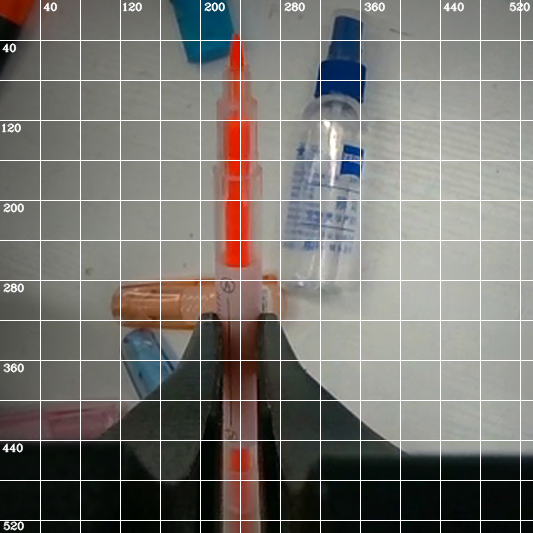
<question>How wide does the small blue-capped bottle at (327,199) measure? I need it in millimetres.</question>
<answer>32mm.</answer>
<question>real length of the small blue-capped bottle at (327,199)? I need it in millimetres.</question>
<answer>128mm.</answer>
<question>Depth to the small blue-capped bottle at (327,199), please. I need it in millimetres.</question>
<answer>297mm.</answer>
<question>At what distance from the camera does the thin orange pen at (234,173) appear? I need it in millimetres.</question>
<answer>131mm.</answer>
